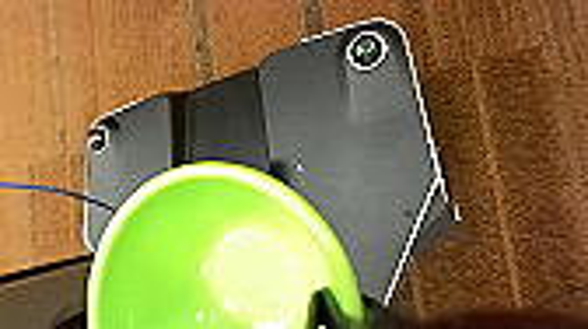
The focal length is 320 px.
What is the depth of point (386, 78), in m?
0.43
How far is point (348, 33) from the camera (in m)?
0.46
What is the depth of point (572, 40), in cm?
58.8
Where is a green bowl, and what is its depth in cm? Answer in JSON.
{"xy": [218, 253], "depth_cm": 16.9}
